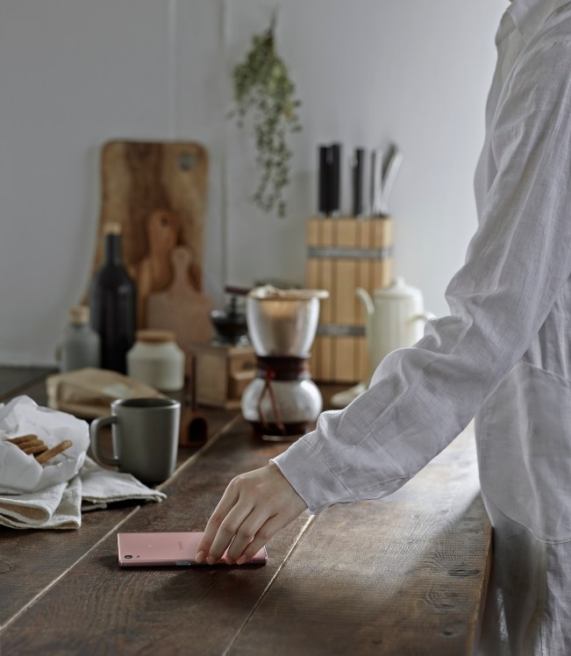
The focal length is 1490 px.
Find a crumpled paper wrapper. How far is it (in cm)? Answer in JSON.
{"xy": [93, 391], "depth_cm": 209.9}
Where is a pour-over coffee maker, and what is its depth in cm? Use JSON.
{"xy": [281, 362], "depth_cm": 201.3}
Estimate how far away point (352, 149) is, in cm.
245.1
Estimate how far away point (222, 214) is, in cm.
252.7
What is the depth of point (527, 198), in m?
1.448
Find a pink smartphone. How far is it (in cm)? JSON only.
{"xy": [166, 550], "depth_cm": 155.0}
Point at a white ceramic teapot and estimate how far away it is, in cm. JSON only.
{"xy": [392, 319], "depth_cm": 221.6}
